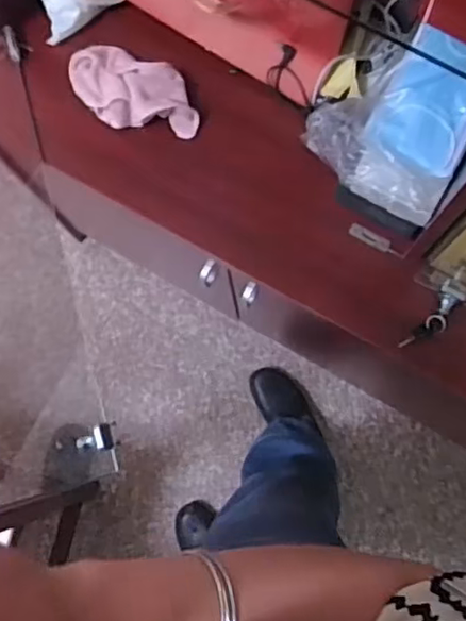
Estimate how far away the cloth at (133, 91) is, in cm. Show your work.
Edge pixels: (68, 74), (200, 116)
True span ≈ 16.7 cm
Apparent span = √((200 − 68)² + (116 − 74)²) = 139 px
Focal length ≈ 670 px
Depth = focal length × true span ÷ apparent span = 670 × 16.7 ÷ 139 = 80.5 cm
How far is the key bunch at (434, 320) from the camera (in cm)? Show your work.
Edge pixels: (449, 293), (403, 348)
True span ≈ 8.1 cm
Apparent span = √((449 − 403)² + (348 − 293)²) = 72 px
Depth = focal length × true span ÷ apparent span = 670 × 8.1 ÷ 72 = 75.4 cm
